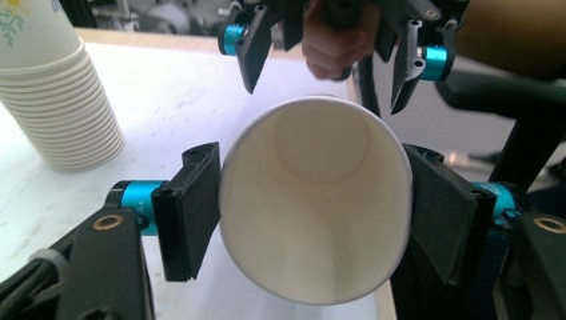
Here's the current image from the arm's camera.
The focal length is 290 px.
- How far does the camera sit from the spot at pixel column 120, row 190?
A: 84 millimetres B: 243 millimetres C: 143 millimetres D: 50 millimetres
- A
- Is it the case that the spot at pixel column 254, row 104 is closer to the camera than the cup at column 314, row 200?
A: No B: Yes
- A
- Estimate the camera's range to the spot at pixel column 164, row 40.
A: 1080 millimetres B: 748 millimetres C: 518 millimetres D: 1560 millimetres
- C
- Compute the depth of the spot at pixel column 315, row 258 in camera coordinates.
A: 114 millimetres B: 245 millimetres
- A
- Where along the depth axis is the spot at pixel column 419, row 140, counting from the camera?
A: 1700 millimetres B: 1201 millimetres
- B
- When you look at this picture and think about how far things are from the camera, which would you say is nearer, the spot at pixel column 459, row 119 or the spot at pixel column 32, row 63?
A: the spot at pixel column 32, row 63 B: the spot at pixel column 459, row 119
- A
